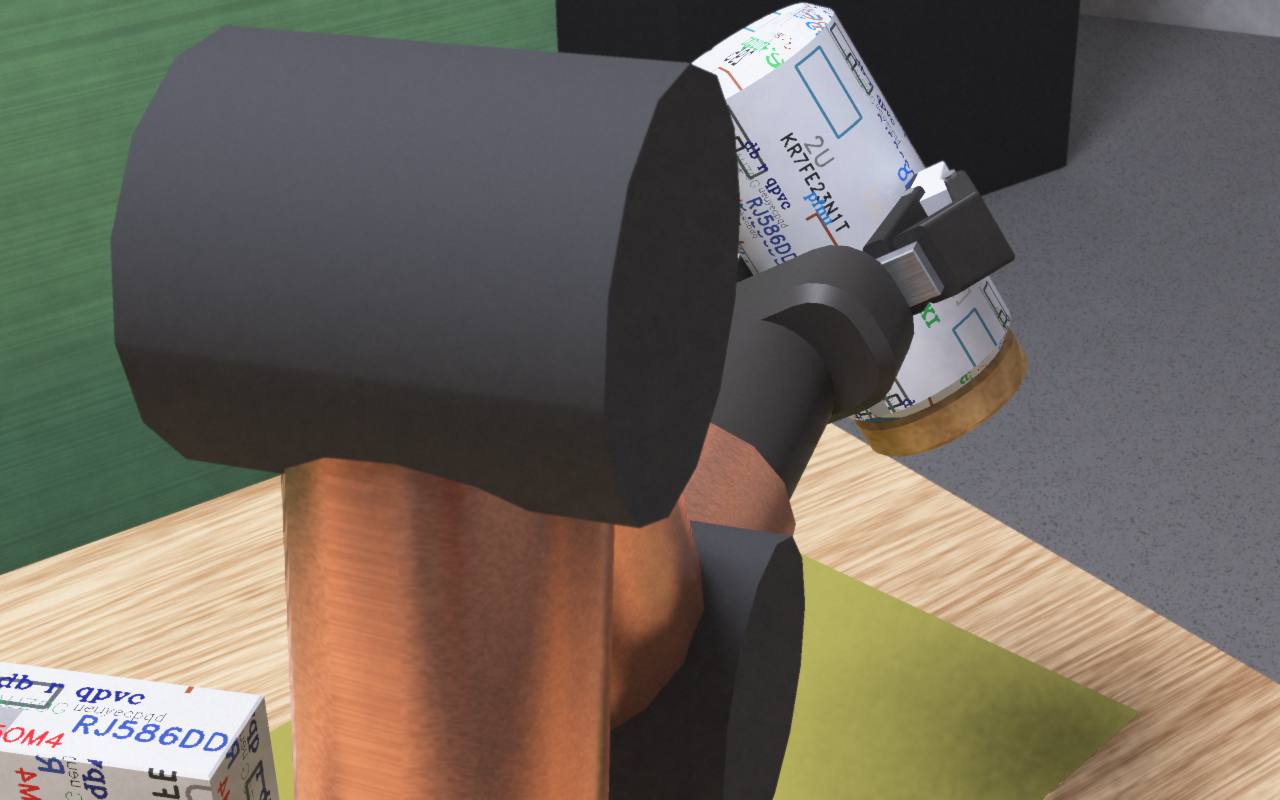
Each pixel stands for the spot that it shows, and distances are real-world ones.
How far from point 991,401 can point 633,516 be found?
369 mm

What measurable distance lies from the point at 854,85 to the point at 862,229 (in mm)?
47

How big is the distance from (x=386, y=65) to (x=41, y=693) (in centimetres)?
30.4

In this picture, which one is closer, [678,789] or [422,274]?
[422,274]

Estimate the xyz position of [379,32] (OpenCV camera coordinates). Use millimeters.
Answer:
(-148, -209, 1107)

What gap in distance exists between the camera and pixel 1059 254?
9.382 feet

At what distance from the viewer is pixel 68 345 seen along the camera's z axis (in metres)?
1.065

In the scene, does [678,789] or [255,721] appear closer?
[678,789]

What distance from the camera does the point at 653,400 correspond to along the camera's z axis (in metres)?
0.316

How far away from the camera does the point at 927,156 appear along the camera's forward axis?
2943mm

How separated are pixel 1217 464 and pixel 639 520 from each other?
2.126 metres

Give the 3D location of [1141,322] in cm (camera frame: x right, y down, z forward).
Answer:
(68.4, -10.6, 266.0)

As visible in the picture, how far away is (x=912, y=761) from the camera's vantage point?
31.61 inches

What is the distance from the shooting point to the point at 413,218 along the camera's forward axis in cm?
29.6

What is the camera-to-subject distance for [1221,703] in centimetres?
83.2

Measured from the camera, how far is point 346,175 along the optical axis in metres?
0.301

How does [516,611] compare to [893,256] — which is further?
[893,256]

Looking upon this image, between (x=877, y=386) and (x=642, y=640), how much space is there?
7.39 inches

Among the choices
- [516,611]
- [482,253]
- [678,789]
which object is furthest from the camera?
[678,789]

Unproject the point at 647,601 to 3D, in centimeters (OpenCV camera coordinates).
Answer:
(0.2, 4.2, 40.2)

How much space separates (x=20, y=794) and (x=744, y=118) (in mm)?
297

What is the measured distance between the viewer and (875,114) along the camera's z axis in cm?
63.8

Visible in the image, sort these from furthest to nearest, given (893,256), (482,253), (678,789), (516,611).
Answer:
(893,256), (678,789), (516,611), (482,253)
